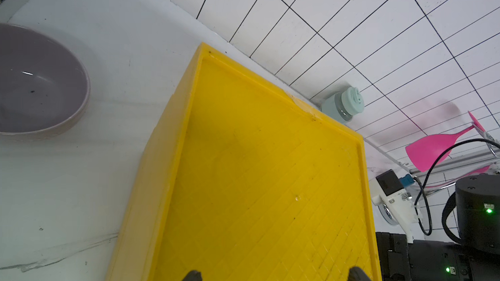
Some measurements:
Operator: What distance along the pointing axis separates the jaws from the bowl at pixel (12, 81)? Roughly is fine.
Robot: 20 centimeters along the approach axis.
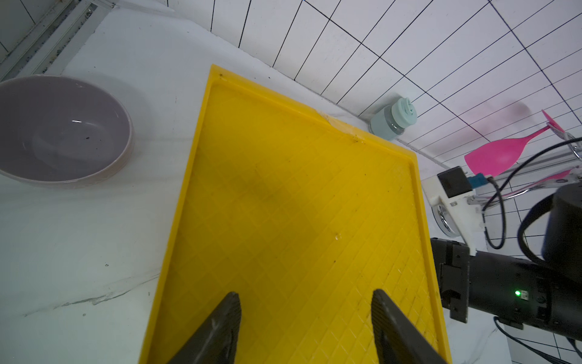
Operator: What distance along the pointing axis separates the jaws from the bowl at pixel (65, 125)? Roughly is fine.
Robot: 19 centimeters along the approach axis.
